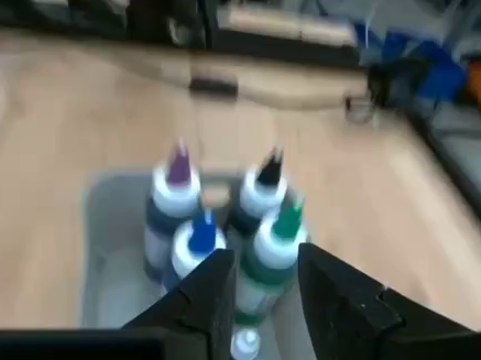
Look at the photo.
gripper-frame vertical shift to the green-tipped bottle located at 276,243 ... down: 0.04 m
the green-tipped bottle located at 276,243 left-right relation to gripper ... right
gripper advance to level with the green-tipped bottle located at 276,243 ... 0.08 m
